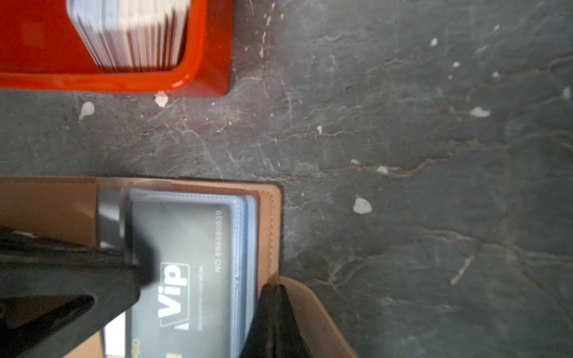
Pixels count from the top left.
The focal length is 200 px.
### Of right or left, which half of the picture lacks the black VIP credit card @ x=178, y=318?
Right.

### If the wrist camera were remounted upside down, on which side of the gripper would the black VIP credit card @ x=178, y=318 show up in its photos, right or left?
Right.

